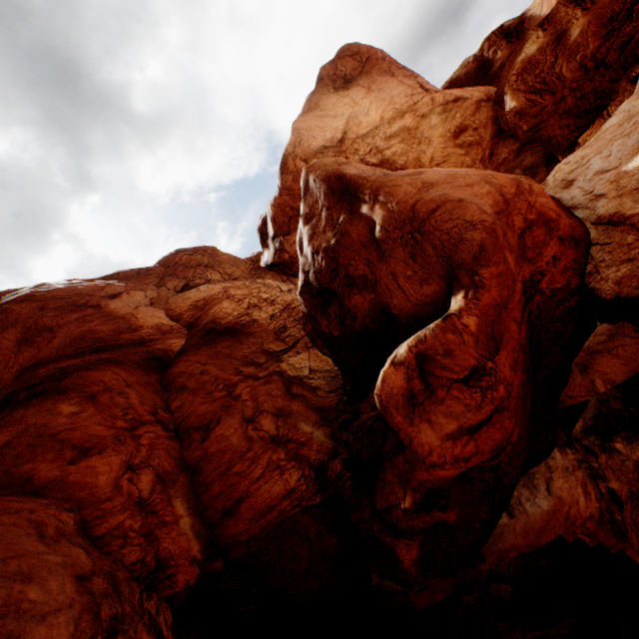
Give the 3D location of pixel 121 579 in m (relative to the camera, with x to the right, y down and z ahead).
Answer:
(-5.95, 7.80, 9.59)

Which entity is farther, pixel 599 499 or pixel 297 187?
pixel 297 187

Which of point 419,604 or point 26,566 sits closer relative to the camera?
point 26,566

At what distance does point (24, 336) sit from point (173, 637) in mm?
14420

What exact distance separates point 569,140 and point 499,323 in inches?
769

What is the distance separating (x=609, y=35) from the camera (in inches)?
643

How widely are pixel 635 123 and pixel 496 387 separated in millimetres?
9927

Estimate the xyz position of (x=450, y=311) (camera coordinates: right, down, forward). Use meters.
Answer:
(3.05, -0.20, 7.42)

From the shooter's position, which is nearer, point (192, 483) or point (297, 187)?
point (192, 483)

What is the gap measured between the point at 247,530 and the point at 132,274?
21.9 m

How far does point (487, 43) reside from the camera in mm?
32812

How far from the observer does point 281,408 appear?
584 inches

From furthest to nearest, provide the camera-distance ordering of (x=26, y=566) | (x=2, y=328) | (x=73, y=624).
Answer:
1. (x=2, y=328)
2. (x=26, y=566)
3. (x=73, y=624)

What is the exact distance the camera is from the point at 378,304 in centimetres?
986

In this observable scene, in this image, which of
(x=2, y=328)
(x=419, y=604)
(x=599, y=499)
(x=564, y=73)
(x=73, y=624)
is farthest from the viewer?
(x=564, y=73)

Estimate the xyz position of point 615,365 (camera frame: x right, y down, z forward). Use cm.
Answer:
(1061, 166, 1145)

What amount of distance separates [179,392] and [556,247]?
15.5 m

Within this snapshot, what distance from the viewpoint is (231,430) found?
45.1 feet

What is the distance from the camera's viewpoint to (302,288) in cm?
1291

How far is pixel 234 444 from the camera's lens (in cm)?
1352

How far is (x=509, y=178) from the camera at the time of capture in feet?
30.6

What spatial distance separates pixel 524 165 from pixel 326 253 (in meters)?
18.0

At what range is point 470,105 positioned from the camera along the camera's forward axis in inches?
843
